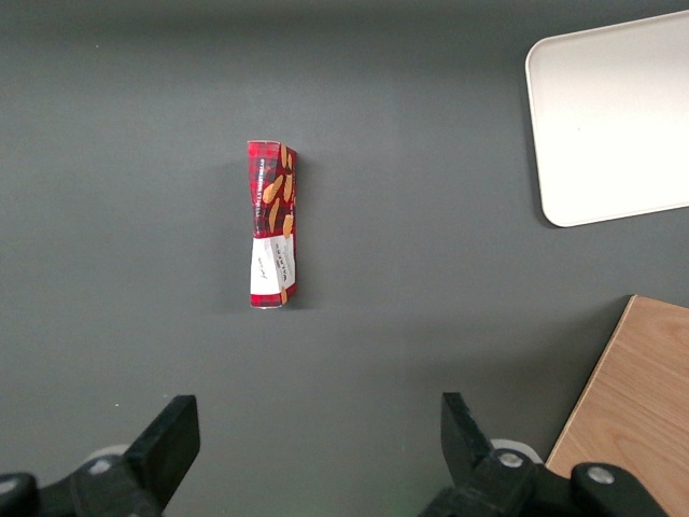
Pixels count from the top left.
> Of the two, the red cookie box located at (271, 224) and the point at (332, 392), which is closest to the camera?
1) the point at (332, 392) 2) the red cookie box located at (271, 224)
2
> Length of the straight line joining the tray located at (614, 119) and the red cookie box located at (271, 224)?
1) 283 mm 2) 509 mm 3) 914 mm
2
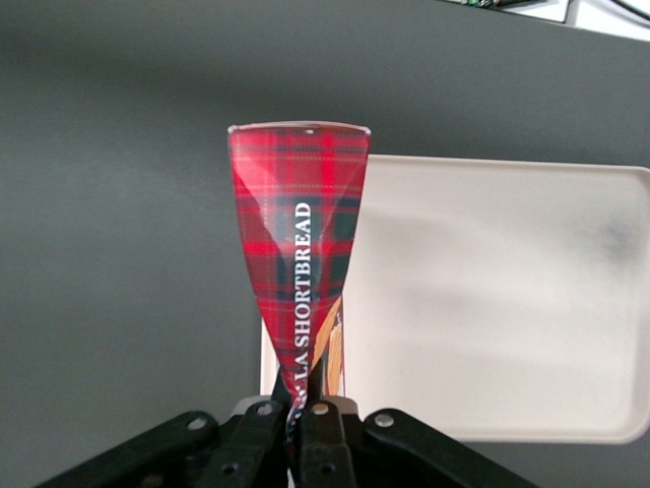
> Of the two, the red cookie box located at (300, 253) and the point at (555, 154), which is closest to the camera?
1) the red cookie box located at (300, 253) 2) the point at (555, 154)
1
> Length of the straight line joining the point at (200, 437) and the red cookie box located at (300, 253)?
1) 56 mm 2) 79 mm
1
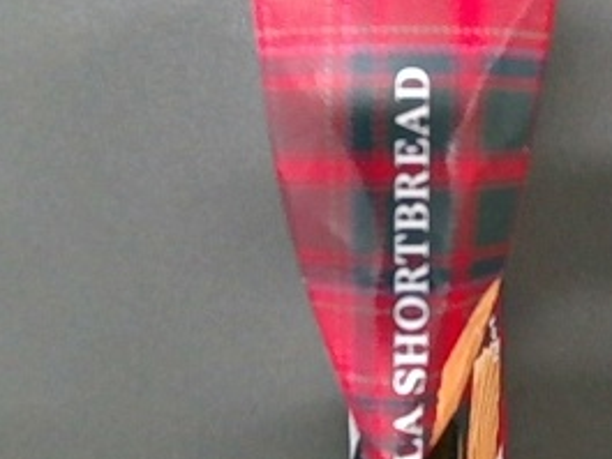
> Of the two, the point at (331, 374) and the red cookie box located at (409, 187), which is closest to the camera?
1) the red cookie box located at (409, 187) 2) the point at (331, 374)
1
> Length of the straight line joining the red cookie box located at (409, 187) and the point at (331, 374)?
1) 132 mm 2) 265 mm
1
